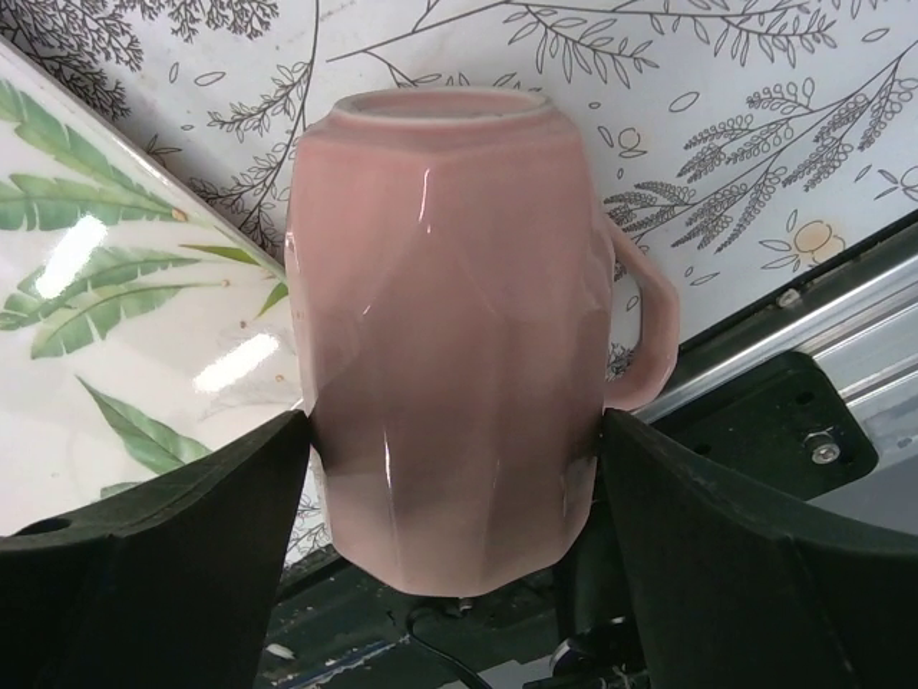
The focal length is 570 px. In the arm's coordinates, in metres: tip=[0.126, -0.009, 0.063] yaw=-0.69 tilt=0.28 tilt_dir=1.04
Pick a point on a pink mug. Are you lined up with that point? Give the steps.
Pink mug: pixel (453, 244)
Spot straight below the gripper: (454, 423)
Gap right in the picture ≈ 0.001 m
Gap up in the picture ≈ 0.055 m
Picture right, in the arm's axes = (cos(yaw), sin(yaw)) = (cos(-0.69), sin(-0.69)) = (0.771, -0.637)
Picture up, in the arm's axes = (-sin(yaw), cos(yaw)) = (0.637, 0.771)
Move = gap right × picture right + gap up × picture up = 0.001 × (0.771, -0.637) + 0.055 × (0.637, 0.771) = (0.036, 0.042) m
New position = tip + move = (0.126, -0.009) + (0.036, 0.042) = (0.162, 0.033) m
Length of the move = √(0.036² + 0.042²) = 0.055 m
Lined up (within 0.02 m)? 0.055 ≥ 0.02, so no
